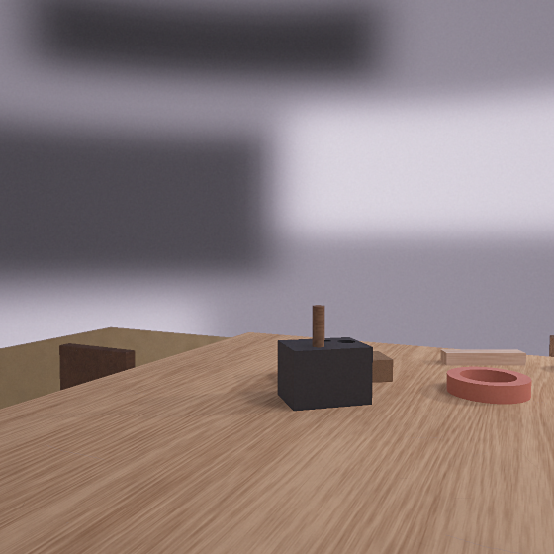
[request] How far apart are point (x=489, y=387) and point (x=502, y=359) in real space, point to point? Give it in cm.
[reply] 25 centimetres
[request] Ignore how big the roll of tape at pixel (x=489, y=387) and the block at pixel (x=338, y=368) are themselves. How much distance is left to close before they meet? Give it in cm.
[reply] 13 centimetres
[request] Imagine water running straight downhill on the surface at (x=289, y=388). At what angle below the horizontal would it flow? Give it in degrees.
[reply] 90°
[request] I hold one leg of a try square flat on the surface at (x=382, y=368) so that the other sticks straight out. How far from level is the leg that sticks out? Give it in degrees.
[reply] 0°
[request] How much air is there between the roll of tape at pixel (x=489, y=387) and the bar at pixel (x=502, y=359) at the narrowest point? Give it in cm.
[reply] 11 centimetres
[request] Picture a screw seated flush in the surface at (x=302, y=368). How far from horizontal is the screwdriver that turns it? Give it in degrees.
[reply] 0°
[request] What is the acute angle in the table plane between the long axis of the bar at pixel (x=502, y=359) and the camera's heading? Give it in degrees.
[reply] 90°
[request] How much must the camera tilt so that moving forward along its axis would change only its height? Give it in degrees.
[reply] 87°
